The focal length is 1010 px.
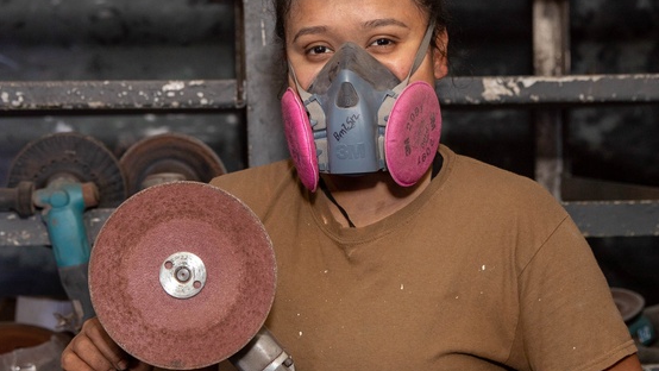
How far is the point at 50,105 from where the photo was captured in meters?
2.06

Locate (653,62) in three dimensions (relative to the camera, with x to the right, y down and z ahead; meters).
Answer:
(1.09, -0.41, 3.40)

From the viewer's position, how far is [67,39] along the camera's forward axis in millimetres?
3373

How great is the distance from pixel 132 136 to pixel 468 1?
119cm

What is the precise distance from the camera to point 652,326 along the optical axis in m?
2.44

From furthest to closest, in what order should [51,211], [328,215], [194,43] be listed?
[194,43], [51,211], [328,215]

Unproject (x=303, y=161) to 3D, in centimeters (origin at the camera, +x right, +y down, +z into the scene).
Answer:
(-4, -4, 148)

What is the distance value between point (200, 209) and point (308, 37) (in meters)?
0.32

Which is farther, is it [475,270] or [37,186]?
[37,186]

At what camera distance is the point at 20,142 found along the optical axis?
133 inches

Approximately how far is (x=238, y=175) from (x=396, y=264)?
13.1 inches

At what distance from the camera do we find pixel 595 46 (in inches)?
134

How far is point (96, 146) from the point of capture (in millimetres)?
2249

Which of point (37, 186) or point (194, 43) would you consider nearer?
point (37, 186)

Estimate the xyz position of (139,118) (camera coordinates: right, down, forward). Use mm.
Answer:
(-628, -222, 3391)

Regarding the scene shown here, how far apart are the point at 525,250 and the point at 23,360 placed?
125 cm

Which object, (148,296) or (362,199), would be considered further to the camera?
(362,199)

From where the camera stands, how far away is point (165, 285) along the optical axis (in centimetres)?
128

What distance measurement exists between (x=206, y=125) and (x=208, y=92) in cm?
133

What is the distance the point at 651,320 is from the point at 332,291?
4.61 ft

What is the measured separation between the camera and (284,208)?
1534 mm

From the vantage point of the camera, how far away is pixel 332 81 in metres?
1.44

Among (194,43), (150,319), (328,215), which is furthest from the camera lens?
(194,43)
